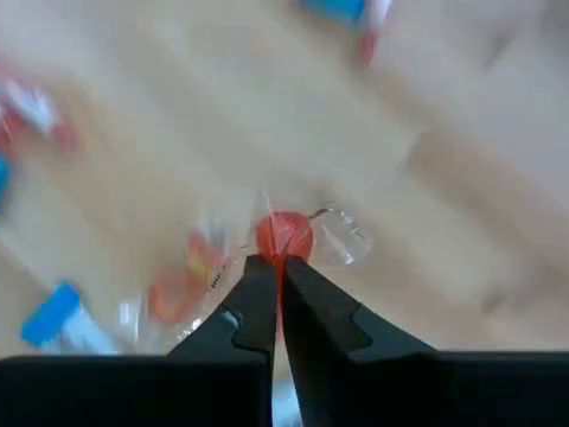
The camera is separated from the surface at (x=455, y=127) by 7.2 in.
Measured from the camera, the surface at (x=110, y=109) is 7.2 in away.
Measured from the camera, the surface at (x=216, y=109) is 7.2 in away.
The distance of the surface at (x=219, y=233) from the surface at (x=64, y=107) is about 4.0 in.
The surface at (x=301, y=369) and the surface at (x=110, y=109) are 6.3 in apart.
From the viewpoint of this photo, the surface at (x=400, y=266) is 7.3 in away.
Between the surface at (x=64, y=107) and the surface at (x=301, y=369), the one more in the foreground is the surface at (x=301, y=369).
